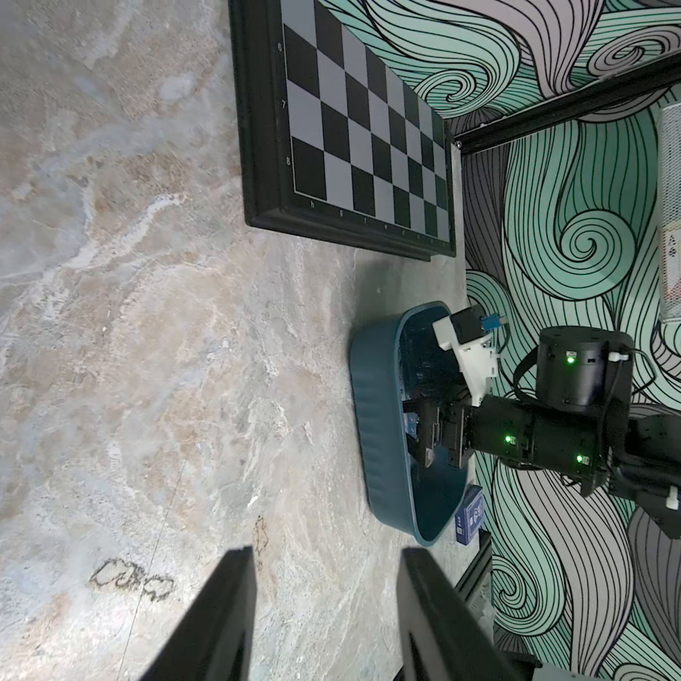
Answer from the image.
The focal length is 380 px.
Q: how far till the fingertips are even with the dark teal storage box at column 411, row 356
Roughly is fine.
A: Roughly 16in.
Q: What is the lateral distance, with direction, from the gripper tips to the dark teal storage box at column 411, row 356? Roughly is fine.
A: Right: 5in.
